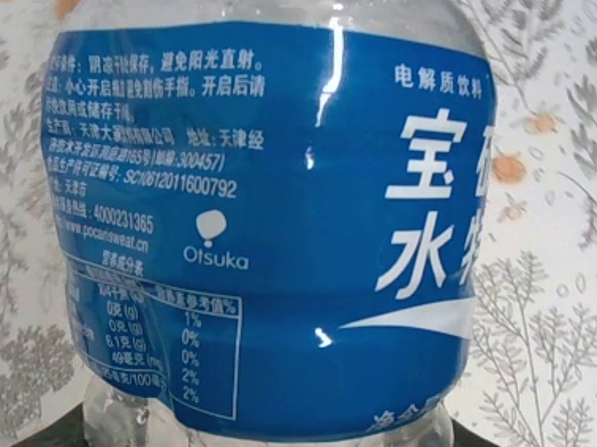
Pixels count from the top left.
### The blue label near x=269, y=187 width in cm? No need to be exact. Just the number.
6

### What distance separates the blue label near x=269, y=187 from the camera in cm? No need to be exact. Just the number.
6

